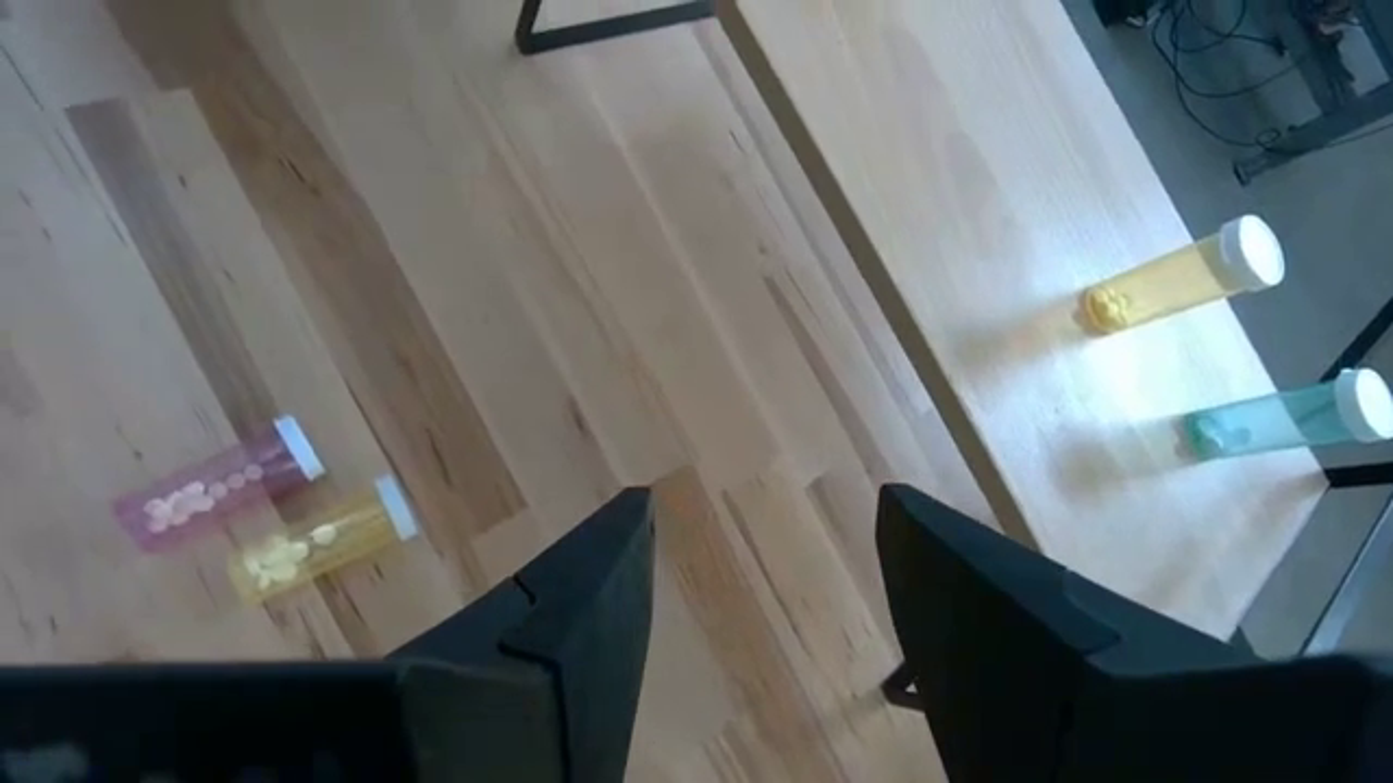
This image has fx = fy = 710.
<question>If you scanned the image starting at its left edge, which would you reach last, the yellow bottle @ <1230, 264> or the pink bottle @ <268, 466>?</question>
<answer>the yellow bottle</answer>
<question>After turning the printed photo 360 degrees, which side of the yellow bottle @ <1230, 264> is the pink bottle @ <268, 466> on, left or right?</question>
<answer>left</answer>
